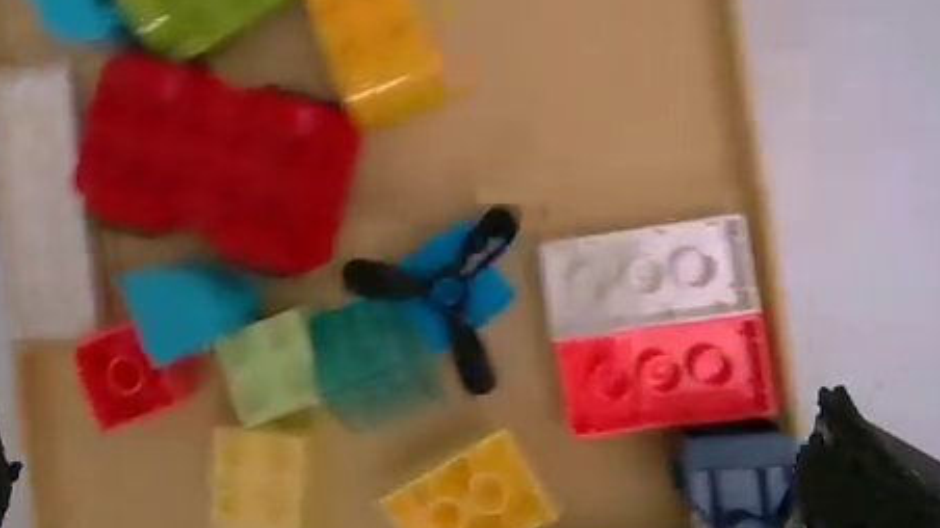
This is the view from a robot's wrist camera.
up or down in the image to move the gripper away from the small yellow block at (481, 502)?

up

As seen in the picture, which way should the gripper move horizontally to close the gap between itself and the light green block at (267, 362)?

left

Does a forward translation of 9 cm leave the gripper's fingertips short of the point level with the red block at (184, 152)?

Yep.

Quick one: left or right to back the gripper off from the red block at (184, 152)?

right

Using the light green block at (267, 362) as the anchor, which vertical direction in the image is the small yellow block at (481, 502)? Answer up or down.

down

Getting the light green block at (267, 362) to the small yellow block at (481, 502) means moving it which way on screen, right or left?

right

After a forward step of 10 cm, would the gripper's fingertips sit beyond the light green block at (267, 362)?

Nope.

